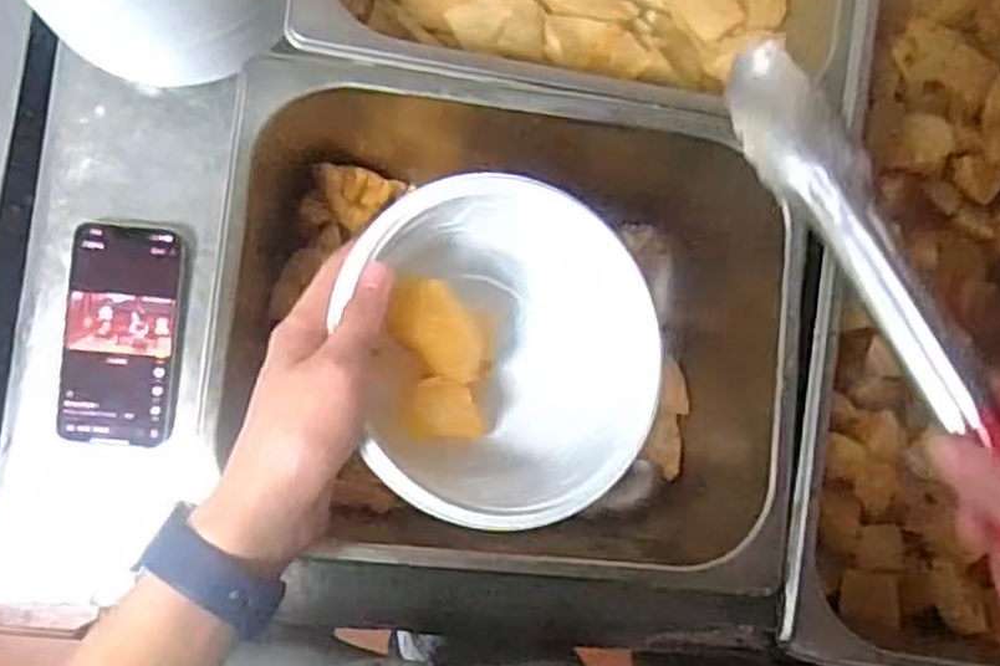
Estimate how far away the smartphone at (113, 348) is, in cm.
58.5
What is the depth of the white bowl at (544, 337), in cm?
46.3
